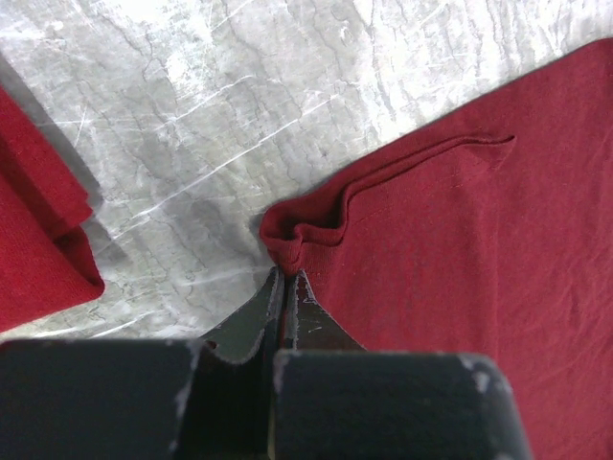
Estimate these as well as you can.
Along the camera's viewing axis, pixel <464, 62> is 0.166 m out.
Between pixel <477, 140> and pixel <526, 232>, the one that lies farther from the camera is pixel <526, 232>.
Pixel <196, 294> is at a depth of 0.156 m.
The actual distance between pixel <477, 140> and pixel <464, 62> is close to 0.036 m.
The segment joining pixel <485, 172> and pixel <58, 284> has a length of 0.186 m.
